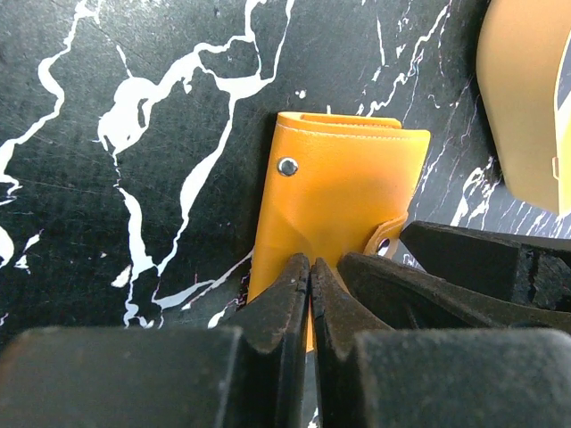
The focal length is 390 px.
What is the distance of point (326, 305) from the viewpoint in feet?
0.30

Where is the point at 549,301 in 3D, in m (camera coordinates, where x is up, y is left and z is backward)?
(-0.034, -0.102, -0.140)

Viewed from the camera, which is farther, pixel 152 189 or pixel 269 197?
pixel 269 197

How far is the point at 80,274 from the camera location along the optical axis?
0.369 ft

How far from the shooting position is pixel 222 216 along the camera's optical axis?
134mm

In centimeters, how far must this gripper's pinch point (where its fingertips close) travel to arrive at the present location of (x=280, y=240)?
1.6

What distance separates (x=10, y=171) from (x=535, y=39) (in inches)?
7.47

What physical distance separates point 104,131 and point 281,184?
2.16 inches

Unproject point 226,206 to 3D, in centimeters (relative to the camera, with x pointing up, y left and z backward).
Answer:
(0.3, 2.0, -13.3)

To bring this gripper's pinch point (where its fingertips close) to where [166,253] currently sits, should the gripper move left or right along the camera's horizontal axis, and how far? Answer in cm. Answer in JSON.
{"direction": "left", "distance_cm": 4.7}

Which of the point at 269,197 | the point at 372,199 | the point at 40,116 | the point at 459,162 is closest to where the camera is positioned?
the point at 40,116

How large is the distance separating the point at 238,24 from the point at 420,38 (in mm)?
88

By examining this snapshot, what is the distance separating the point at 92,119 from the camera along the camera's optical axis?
98mm

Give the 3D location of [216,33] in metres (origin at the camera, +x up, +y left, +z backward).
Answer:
(0.050, 0.019, -0.108)

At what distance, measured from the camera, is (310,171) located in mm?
131

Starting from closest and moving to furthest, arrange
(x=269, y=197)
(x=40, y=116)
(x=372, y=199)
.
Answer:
(x=40, y=116)
(x=269, y=197)
(x=372, y=199)

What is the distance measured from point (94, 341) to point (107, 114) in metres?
0.08

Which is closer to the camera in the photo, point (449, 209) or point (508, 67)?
point (508, 67)

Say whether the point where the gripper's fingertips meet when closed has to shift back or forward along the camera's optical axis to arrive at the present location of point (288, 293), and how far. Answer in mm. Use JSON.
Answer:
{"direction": "back", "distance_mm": 47}

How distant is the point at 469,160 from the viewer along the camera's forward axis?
0.23 metres

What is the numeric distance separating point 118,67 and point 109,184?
0.03m

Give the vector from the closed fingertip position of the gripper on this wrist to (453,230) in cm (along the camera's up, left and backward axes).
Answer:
(1.2, -6.6, -1.6)

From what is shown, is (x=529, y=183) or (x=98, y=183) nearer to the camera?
(x=98, y=183)

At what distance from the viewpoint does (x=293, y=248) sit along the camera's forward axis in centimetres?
14.3

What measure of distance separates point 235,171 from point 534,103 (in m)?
0.14

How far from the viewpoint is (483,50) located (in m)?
0.17

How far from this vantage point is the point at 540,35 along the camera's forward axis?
151 mm
